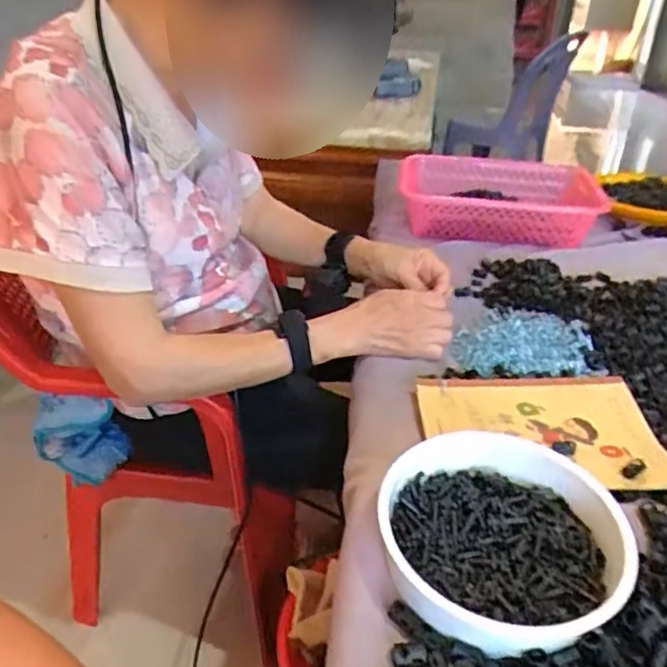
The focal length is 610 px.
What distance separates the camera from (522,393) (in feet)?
1.946

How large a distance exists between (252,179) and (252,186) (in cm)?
1.2

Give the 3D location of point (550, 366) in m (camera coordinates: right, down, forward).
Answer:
(0.222, 0.034, 0.624)

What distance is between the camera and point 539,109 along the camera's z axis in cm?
207.0

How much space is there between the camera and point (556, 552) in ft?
1.347

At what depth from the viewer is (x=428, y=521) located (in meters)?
0.436

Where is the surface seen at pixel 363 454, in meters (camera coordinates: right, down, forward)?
(0.027, 0.109, 0.551)

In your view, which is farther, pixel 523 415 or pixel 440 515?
pixel 523 415

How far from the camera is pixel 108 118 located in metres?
0.557

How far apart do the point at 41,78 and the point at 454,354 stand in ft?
1.543

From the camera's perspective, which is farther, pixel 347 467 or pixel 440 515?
pixel 347 467

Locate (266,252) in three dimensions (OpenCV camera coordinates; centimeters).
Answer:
(-10.0, -12.1, 91.3)

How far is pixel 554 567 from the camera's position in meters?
0.403

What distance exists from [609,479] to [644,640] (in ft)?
0.524

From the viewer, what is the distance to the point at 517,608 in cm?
37.5

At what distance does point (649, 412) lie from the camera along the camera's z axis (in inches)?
23.01

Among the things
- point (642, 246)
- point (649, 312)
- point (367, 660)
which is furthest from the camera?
point (642, 246)

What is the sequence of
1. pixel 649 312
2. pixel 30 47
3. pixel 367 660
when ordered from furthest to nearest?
pixel 649 312 > pixel 30 47 > pixel 367 660

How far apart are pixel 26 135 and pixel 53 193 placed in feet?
0.165

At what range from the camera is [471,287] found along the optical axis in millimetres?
788

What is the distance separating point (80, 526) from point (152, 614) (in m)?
0.233

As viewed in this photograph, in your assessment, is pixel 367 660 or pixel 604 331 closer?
pixel 367 660

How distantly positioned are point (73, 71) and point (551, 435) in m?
0.532
